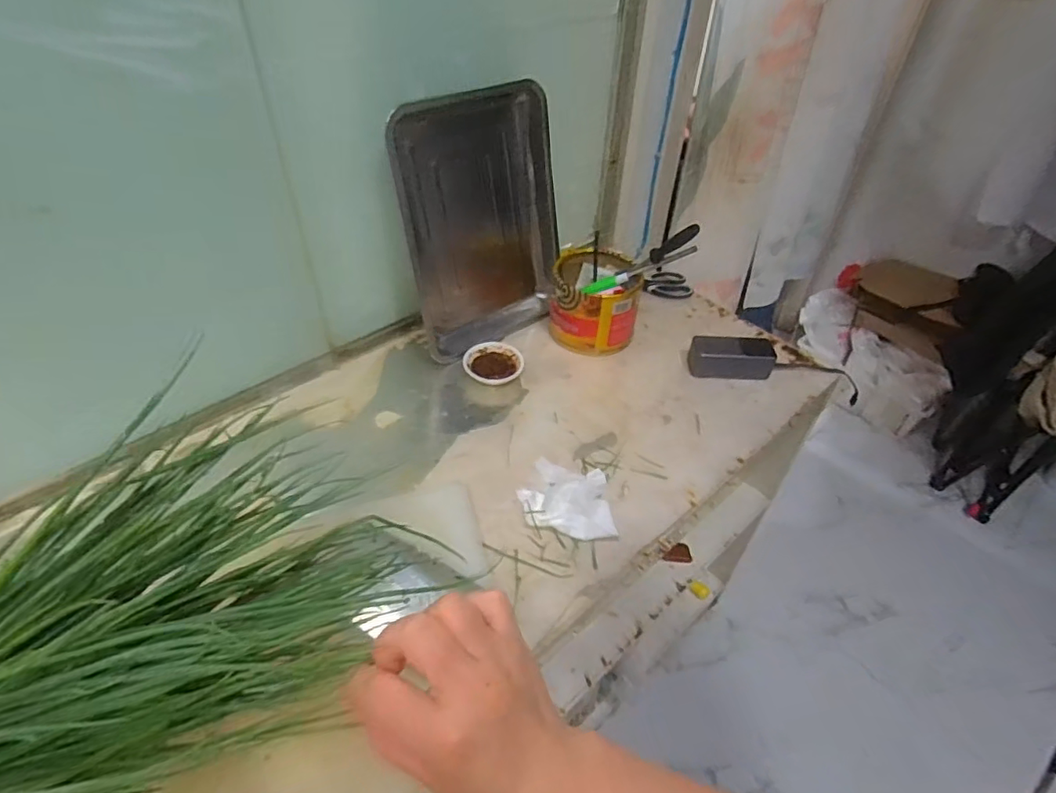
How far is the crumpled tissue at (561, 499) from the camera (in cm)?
71.6
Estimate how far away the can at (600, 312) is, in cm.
94.0
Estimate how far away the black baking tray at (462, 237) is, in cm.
86.8
